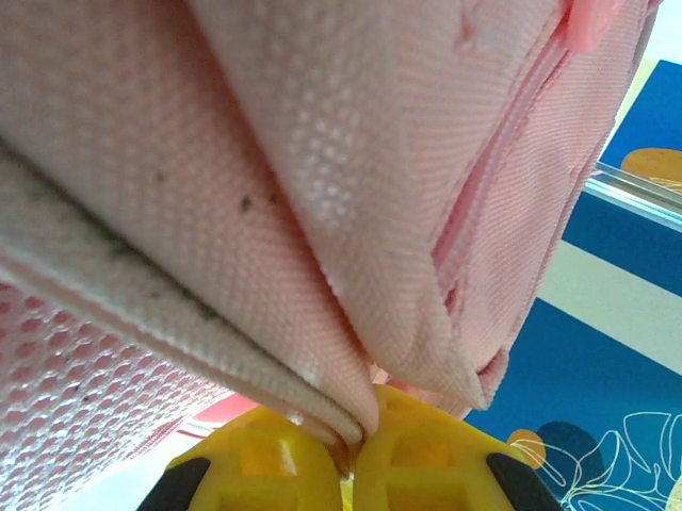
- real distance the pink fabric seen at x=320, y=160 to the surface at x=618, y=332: 0.785 metres
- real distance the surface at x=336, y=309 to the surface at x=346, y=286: 0.005 metres
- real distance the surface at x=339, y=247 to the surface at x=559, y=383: 0.746 metres
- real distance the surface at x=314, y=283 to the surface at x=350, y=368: 0.017 metres
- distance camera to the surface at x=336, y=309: 0.068 metres
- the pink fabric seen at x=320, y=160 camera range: 0.051 metres
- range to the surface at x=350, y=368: 0.070 metres
